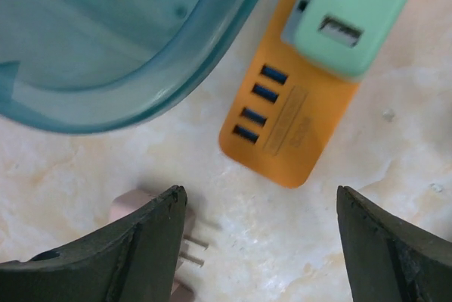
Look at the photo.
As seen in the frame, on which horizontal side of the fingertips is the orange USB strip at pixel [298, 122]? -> Right
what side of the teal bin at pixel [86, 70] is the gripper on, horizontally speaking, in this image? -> Right
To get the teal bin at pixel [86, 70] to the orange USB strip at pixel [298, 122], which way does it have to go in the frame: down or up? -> Down
